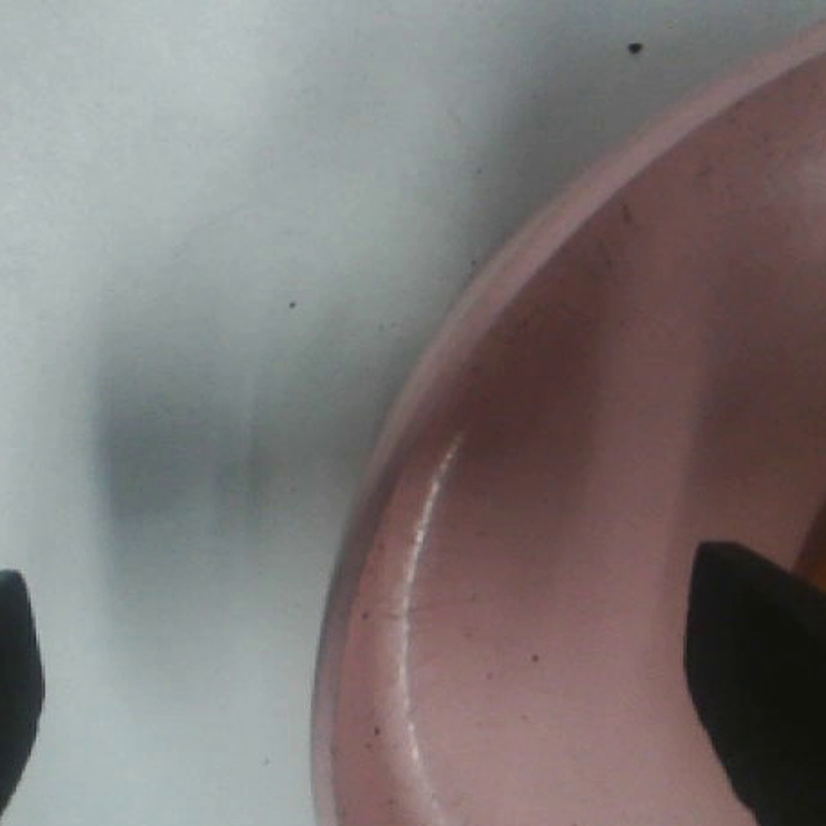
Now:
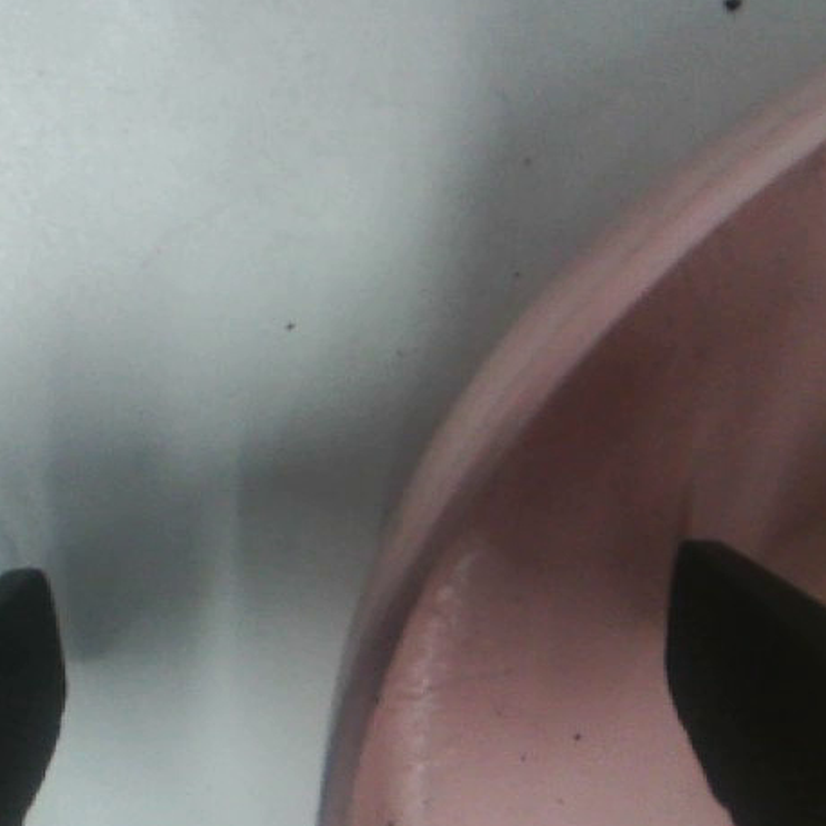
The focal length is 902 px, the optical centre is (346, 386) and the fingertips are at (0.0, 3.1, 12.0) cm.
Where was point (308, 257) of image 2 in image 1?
[306, 248]
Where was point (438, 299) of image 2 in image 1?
[410, 282]
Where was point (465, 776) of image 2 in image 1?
[441, 690]
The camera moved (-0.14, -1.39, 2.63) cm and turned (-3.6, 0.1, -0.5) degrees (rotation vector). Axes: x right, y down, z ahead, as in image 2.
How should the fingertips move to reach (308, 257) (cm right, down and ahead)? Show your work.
Same point in image 1: (306, 248)
Lens distortion: small
Corrected for the turn = (306, 248) rotated by (3.6, -0.1, 0.5) degrees = (305, 189)
Disparity in y = 189 − 257 = -68 px
Pixels from centre = 189 − 386 = -197 px
Depth = (focal length × move down − pixels from centre × move ahead) ÷ disparity = (902 × (-1.39) − (-197) × 2.63) ÷ (-68) = (-1253.78 − (-518.11)) ÷ (-68) = -735.67 ÷ (-68) = 10.8 cm
Right of the camera = (x − centre x) × depth ÷ focal length = (308 − 346) × 10.8 ÷ 902 = -0.5 cm
Down from the camera = (y − centre y) × depth ÷ focal length = (257 − 386) × 10.8 ÷ 902 = -1.5 cm
From the fingertips = (right, down, depth) − fingertips = (-0.5, -1.5, 10.8) − (0.0, 3.1, 12.0) = (-0.5, -4.6, -1.2) cm
Between the fingers? no
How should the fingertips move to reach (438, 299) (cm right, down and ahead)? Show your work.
Same point in image 1: (410, 282)
Lens distortion: small
Corrected for the turn = (410, 282) rotated by (3.6, -0.1, 0.5) degrees = (410, 225)
Disparity in y = 225 − 299 = -74 px
Pixels from centre = 225 − 386 = -161 px
Depth = (focal length × move down − pixels from centre × move ahead) ÷ disparity = (902 × (-1.39) − (-161) × 2.63) ÷ (-74) = (-1253.78 − (-423.43)) ÷ (-74) = -830.35 ÷ (-74) = 11.2 cm
Right of the camera = (x − centre x) × depth ÷ focal length = (438 − 346) × 11.2 ÷ 902 = 1.1 cm
Down from the camera = (y − centre y) × depth ÷ focal length = (299 − 386) × 11.2 ÷ 902 = -1.1 cm
From the fingertips = (right, down, depth) − fingertips = (1.1, -1.1, 11.2) − (0.0, 3.1, 12.0) = (1.1, -4.2, -0.8) cm
Between the fingers? no
